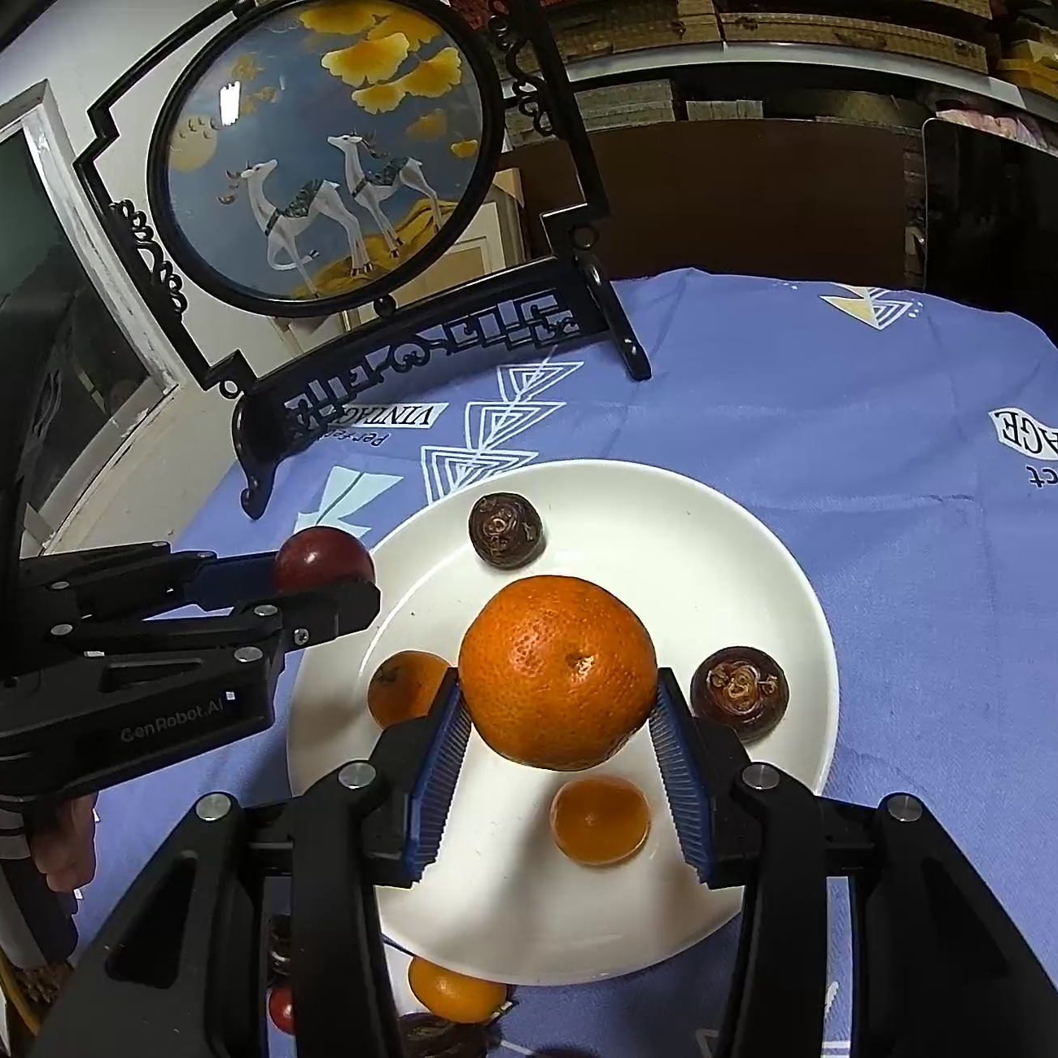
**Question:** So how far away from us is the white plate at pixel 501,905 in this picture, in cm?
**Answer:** 16.9 centimeters, roughly.

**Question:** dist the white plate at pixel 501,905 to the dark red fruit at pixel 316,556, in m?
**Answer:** Looks like 0.156 meters.

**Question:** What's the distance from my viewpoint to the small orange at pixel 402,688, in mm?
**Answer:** The small orange at pixel 402,688 sits about 206 millimeters away.

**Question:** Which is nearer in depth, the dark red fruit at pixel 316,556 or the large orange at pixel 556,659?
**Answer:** the large orange

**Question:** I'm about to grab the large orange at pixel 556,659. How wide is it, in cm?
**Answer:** Just about 4.3 centimeters.

